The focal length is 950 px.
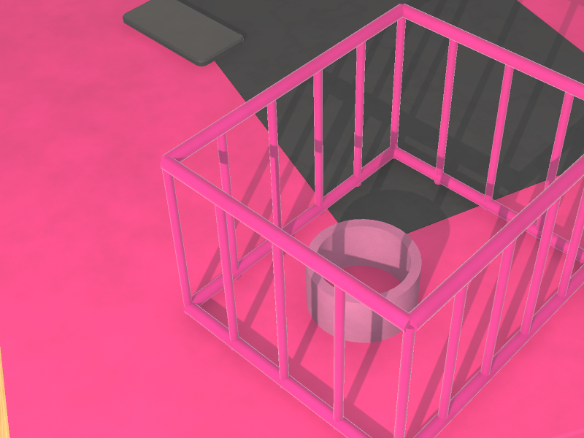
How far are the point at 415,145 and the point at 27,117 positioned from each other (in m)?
0.401

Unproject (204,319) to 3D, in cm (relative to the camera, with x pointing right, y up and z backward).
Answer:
(-7.1, -8.1, -76.6)

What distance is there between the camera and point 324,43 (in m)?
1.064

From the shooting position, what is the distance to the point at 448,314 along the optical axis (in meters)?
0.779

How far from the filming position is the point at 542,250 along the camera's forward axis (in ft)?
2.226

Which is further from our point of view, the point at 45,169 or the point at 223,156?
the point at 45,169

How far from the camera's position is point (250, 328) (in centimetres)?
77.4

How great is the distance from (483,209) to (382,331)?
180mm

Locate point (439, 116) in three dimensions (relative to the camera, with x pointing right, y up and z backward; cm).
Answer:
(15.1, 10.4, -96.5)

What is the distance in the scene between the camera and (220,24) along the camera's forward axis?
3.551ft

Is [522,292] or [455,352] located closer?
[455,352]

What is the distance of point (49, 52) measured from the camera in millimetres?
1067

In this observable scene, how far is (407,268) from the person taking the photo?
776 millimetres

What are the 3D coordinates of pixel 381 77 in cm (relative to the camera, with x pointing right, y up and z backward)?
(9.6, 15.1, -101.5)

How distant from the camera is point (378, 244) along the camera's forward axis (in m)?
0.796

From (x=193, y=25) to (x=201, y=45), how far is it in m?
0.043

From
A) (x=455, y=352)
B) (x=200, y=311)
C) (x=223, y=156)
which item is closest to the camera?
(x=455, y=352)

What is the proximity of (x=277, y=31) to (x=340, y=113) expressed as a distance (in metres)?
0.167

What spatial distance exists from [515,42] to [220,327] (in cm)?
51.2

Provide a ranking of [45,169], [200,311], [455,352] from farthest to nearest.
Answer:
[45,169] > [200,311] > [455,352]

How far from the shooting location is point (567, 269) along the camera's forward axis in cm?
75.0

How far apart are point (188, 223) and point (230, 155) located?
0.328 ft
